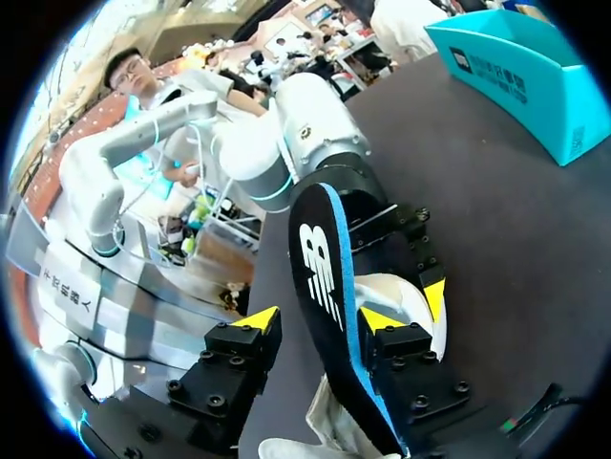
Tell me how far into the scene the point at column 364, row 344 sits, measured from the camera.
~8.9 centimetres.
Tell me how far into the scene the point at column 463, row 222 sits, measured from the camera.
~19.4 centimetres.
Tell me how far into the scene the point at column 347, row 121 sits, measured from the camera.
~21.0 centimetres.
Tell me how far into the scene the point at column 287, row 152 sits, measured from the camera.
~24.6 centimetres.
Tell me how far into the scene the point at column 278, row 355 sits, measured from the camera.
~30.6 centimetres.
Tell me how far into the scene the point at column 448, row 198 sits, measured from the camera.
~22.1 centimetres.
